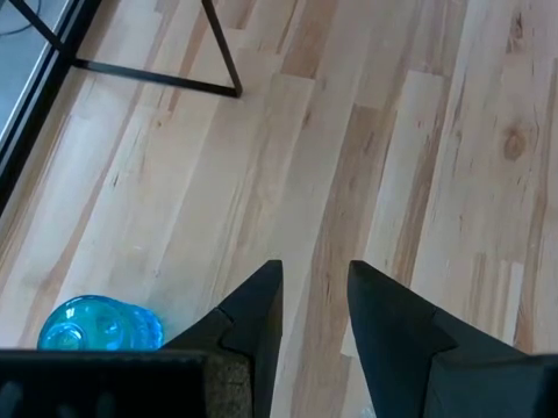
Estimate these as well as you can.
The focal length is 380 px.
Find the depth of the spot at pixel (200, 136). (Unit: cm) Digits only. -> 38.4
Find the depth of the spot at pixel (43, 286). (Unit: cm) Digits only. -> 36.3
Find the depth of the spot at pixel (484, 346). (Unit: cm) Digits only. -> 5.9
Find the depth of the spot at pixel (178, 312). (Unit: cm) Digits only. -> 34.0
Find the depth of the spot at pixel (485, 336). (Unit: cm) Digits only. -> 6.3
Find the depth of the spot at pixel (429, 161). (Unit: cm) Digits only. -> 34.7
